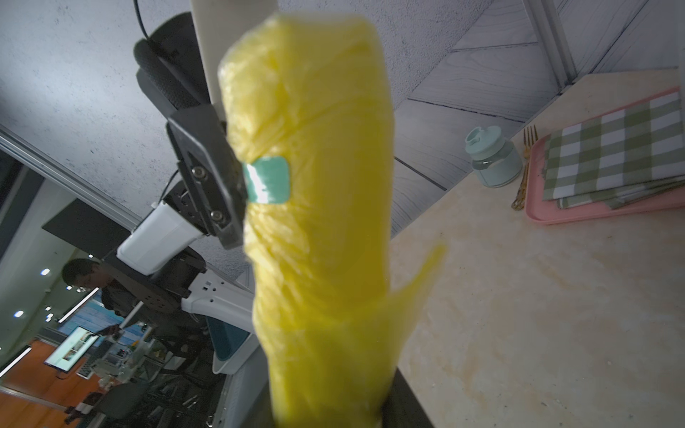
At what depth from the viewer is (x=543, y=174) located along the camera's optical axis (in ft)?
1.397

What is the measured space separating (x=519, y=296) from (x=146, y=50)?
48.0cm

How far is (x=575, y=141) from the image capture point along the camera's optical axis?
1.344 ft

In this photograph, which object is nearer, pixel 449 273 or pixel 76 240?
pixel 449 273

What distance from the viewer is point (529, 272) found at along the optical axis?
0.358 metres

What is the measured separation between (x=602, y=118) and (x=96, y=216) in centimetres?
113.2

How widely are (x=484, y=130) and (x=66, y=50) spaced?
0.832 m

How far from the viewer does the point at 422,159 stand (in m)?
0.626

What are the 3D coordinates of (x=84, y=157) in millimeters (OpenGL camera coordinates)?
(-604, 156, -570)

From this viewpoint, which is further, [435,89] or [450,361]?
[435,89]

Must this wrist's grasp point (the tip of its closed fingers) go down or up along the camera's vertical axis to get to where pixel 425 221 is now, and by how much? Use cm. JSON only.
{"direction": "up", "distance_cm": 6.3}

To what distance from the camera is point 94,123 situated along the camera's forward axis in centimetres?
53.8

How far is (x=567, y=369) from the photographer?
27.1 centimetres

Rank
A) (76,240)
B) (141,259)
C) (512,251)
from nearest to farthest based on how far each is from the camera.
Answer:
(141,259), (512,251), (76,240)

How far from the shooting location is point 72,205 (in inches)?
24.53

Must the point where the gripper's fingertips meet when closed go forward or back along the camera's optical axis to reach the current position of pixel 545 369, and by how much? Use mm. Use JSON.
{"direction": "forward", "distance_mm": 189}

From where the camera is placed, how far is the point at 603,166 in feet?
1.174

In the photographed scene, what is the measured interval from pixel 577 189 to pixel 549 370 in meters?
0.256

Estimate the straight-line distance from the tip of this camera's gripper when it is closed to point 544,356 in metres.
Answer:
0.332

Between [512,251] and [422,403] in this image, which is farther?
[512,251]

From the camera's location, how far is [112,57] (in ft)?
1.594

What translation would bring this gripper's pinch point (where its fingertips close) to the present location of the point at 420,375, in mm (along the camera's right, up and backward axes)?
(132, -171, -290)

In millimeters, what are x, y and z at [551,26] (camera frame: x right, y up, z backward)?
(450, 396, -507)

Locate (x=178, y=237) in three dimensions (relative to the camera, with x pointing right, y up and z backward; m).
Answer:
(-0.213, -0.012, -0.321)

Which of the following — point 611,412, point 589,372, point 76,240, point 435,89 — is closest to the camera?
point 611,412

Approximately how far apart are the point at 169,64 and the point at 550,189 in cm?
52.3

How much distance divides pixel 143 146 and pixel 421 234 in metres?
0.692
